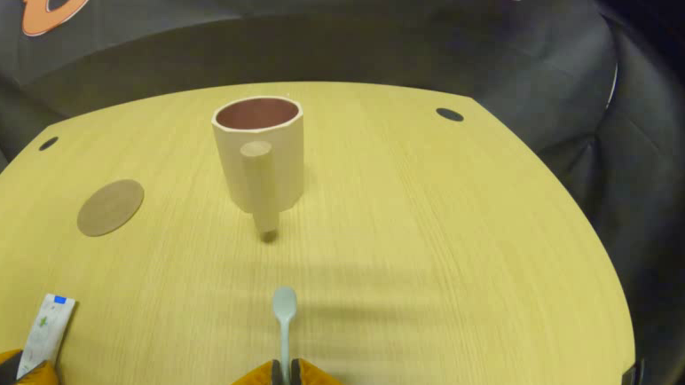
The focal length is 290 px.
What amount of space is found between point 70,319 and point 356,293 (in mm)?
255

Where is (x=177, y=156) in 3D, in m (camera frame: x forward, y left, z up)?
(0.343, 0.211, 0.065)

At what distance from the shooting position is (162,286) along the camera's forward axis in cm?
19.1

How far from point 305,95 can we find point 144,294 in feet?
1.53

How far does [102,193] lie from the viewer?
277mm

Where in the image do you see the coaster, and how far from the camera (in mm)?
(111, 208), 258 mm

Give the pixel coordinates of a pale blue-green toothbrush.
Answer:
[284, 317]

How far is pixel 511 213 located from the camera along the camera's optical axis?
316 millimetres

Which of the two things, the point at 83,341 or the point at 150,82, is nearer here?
the point at 83,341

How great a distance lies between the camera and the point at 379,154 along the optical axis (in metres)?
0.37

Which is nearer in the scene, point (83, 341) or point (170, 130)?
point (83, 341)

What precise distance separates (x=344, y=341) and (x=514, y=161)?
42.0cm

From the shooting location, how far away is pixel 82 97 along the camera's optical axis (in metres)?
0.47

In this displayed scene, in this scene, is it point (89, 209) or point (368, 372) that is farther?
point (89, 209)

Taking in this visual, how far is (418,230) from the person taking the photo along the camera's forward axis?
27.2 cm

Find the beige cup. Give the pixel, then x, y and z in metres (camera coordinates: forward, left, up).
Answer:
(259, 153), at (0.182, 0.051, 0.030)

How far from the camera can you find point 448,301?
213 mm

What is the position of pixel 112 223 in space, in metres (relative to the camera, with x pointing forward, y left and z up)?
(0.239, 0.240, -0.023)

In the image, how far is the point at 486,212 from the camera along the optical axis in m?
0.31

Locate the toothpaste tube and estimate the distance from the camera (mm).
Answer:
(46, 331), 121 mm

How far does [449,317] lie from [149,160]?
40.6 cm
